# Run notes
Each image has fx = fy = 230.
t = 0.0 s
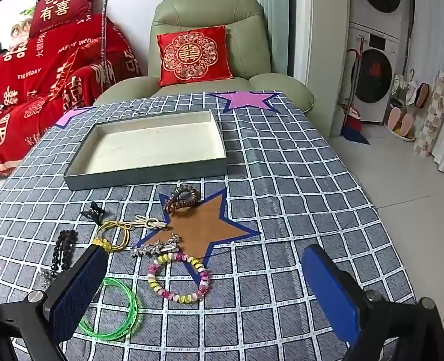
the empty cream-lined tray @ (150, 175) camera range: 36 centimeters
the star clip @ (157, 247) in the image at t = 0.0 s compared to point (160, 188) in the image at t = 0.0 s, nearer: the star clip @ (157, 247) in the image at t = 0.0 s
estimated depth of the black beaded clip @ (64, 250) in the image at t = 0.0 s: 26 centimeters
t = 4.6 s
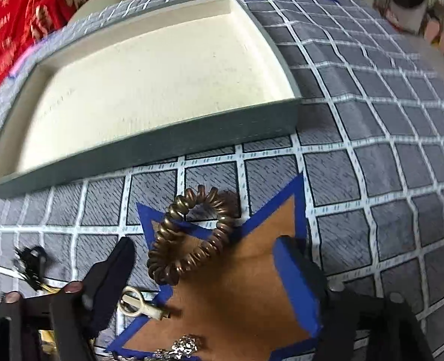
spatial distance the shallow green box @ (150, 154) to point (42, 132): 16 centimeters
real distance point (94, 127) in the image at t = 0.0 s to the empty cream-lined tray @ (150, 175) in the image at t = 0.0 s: 25 centimeters
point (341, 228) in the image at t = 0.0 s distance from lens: 30 centimeters
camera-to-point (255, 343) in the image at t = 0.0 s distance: 19 centimeters
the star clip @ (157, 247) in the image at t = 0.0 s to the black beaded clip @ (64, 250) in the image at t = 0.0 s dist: 14 centimeters
